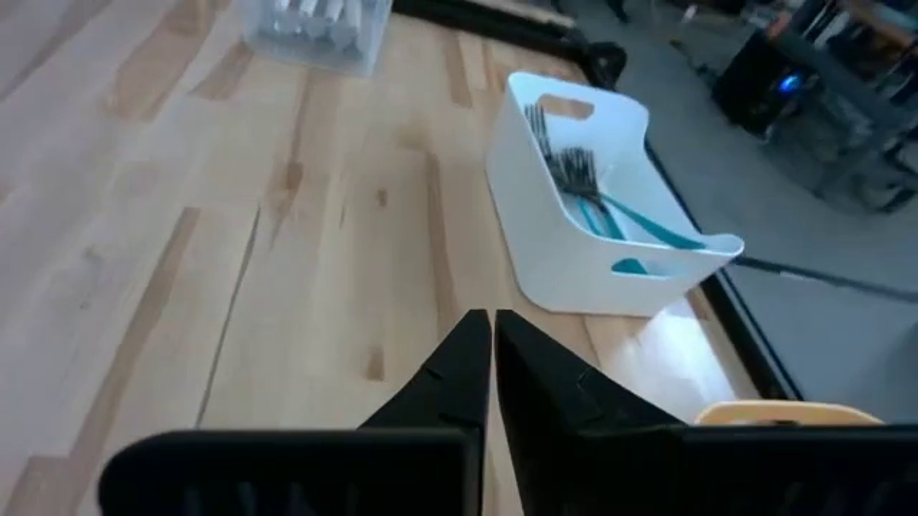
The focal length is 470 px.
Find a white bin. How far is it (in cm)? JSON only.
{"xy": [562, 258], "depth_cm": 28.7}
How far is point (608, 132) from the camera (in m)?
0.435
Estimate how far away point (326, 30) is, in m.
0.450
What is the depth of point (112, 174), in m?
0.297
